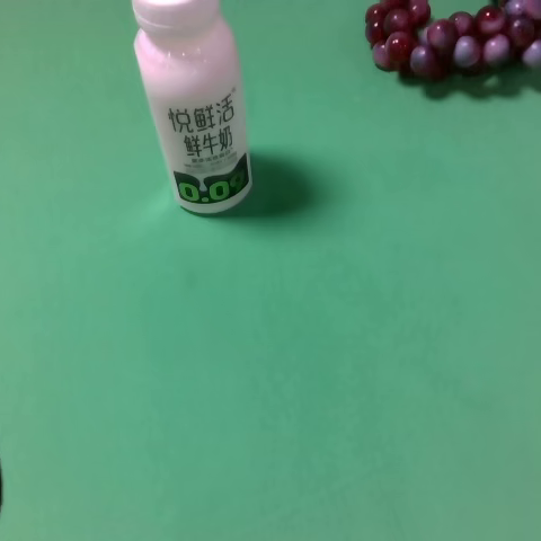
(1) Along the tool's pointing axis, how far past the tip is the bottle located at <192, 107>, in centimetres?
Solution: 23.6 cm
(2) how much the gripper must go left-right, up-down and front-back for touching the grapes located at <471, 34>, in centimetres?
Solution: 13.1 cm to the right, 4.6 cm up, 33.7 cm forward
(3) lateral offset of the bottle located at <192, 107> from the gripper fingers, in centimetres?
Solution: 3.1 cm to the left
